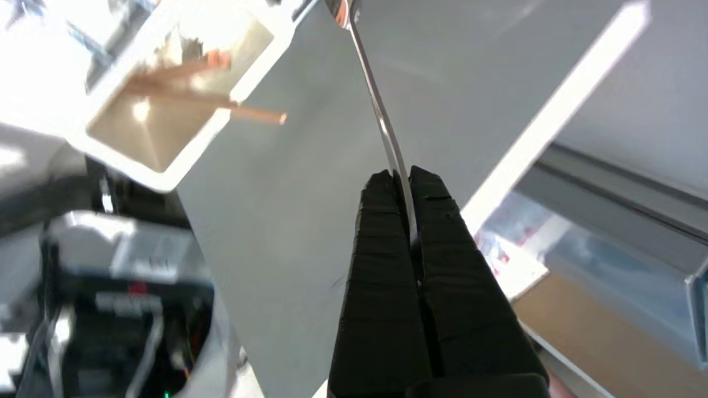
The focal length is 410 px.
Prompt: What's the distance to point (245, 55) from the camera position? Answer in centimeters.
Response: 32.0

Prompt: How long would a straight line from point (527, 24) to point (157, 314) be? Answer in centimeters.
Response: 79.6

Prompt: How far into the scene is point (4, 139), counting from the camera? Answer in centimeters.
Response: 71.4

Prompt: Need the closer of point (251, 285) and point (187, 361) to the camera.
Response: point (251, 285)

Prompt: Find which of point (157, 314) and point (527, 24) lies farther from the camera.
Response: point (157, 314)

